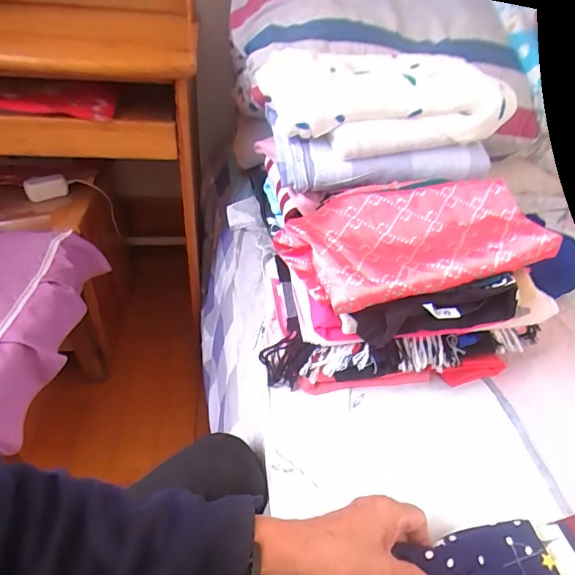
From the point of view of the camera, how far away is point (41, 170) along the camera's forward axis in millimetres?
927

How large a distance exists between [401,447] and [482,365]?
7.49 inches

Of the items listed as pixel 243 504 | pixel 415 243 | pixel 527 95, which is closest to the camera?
pixel 243 504

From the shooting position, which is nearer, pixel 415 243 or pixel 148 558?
pixel 148 558

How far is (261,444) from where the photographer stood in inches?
20.45

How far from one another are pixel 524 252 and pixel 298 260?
10.86 inches

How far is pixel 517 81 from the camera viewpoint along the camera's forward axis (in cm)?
77.8

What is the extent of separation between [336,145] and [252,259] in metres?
0.270

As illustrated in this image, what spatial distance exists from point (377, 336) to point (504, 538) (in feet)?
0.735

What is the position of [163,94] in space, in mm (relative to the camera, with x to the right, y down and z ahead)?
(-218, -340, 738)

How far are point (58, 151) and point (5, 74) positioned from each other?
0.153 m

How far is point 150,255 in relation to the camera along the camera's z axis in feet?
4.862

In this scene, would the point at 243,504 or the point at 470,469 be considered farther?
the point at 470,469

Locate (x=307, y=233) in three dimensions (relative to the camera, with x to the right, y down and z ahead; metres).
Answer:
(0.025, -0.066, 0.517)

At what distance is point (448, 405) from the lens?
0.533 m

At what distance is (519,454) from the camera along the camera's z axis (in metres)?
0.489

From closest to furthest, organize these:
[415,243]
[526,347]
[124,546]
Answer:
[124,546], [415,243], [526,347]

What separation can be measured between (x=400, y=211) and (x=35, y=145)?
0.690m

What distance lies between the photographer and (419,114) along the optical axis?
0.591m

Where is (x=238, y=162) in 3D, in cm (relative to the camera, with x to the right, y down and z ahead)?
(-11.1, -28.5, 96.1)

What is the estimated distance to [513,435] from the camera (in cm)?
50.8

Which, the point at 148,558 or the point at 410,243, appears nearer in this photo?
the point at 148,558

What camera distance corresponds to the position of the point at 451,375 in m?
0.576
